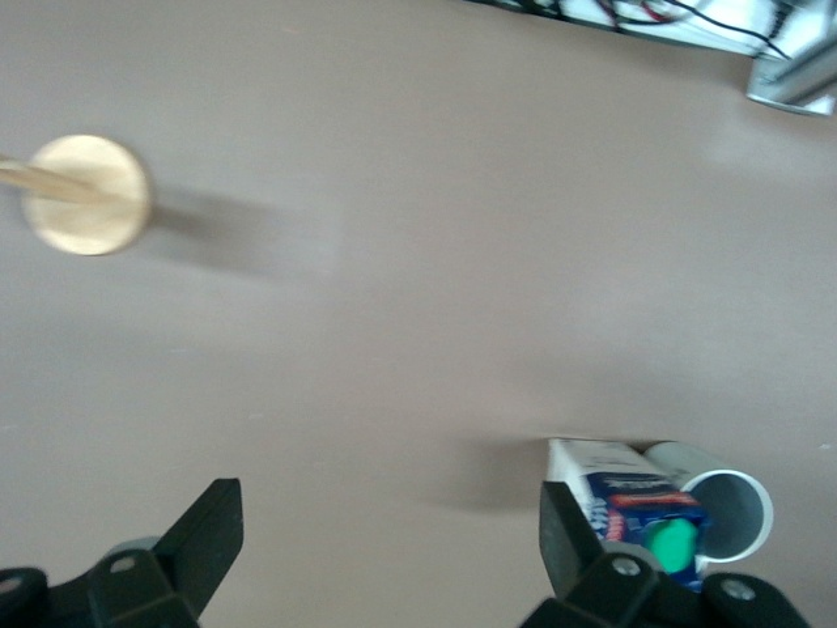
(1) need to line up on the mug at (725,513), how much each way
Measure in inches. Roughly is fine. Leave out the unit. Count right and down as positive.
Solution: 11, 5
(2) How far must I translate sideways so my jaws align with the carton at (644,513), in inches? Roughly is fine. Leave out the unit. Positive means right.
Solution: 6
(3) How should the TCP move vertically in its camera image, up or down, to point straight at the carton at (644,513)?
Solution: down
(4) How far must you still advance to be level with the mug at (725,513), in inches? Roughly is fine. Leave out the unit.
Solution: 11
(5) How much more must the gripper move forward for its fingers to be level with the carton at (644,513), in inches? Roughly is fine. Leave out the unit.
Solution: 7
